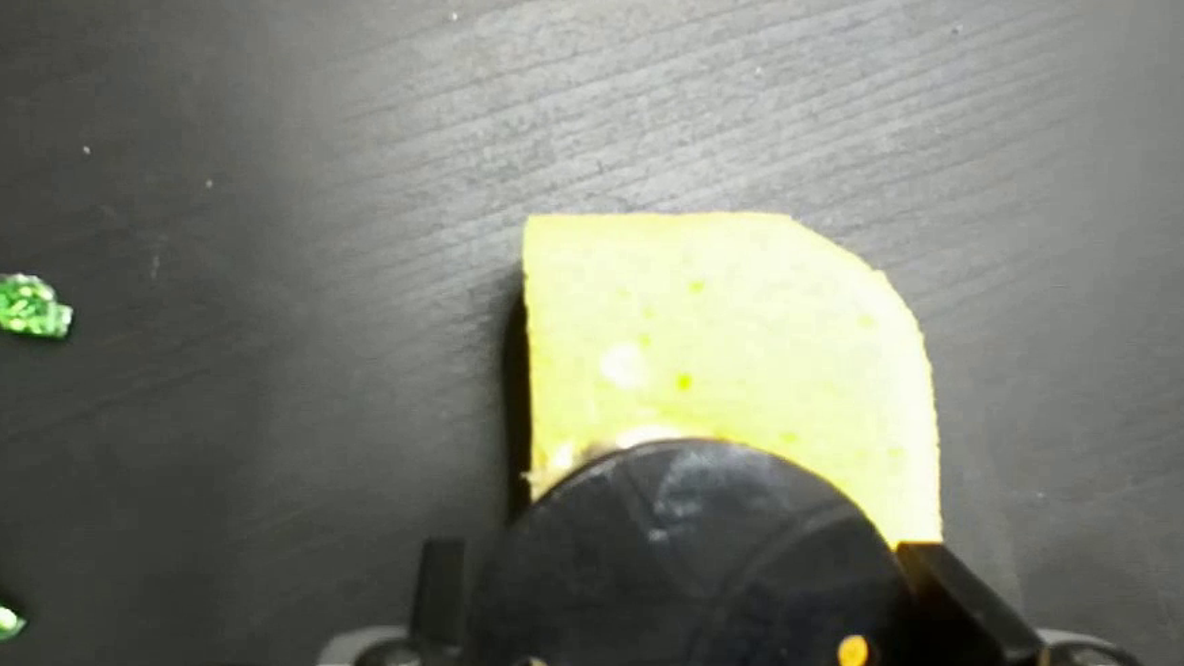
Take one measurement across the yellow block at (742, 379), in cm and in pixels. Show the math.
Physical span ≈ 7.5 cm
Edges: (530, 379), (929, 379)
Apparent span = 929 - 530 = 399 px
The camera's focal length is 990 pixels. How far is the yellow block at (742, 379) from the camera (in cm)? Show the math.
Depth = focal length × physical span / apparent span = 990 × 7.5 / 399 = 18.6 cm
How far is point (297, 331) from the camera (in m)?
0.225
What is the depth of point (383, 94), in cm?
22.5
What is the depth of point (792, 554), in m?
0.152
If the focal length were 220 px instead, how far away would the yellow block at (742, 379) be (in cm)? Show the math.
Depth = focal length × physical span / apparent span = 220 × 7.5 / 399 = 4.1 cm
